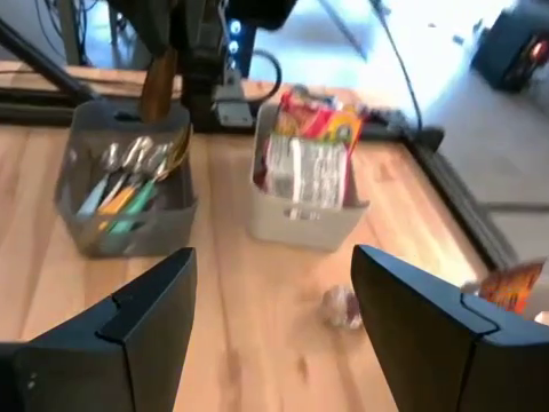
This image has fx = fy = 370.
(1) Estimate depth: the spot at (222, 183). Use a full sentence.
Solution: Seen from the camera, the spot at (222, 183) lies at a depth of 20 in.
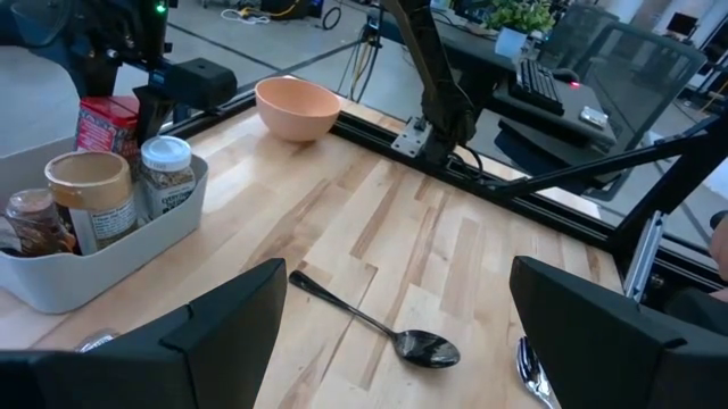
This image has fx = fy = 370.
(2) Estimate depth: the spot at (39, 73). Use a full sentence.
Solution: Seen from the camera, the spot at (39, 73) lies at a depth of 89 in.
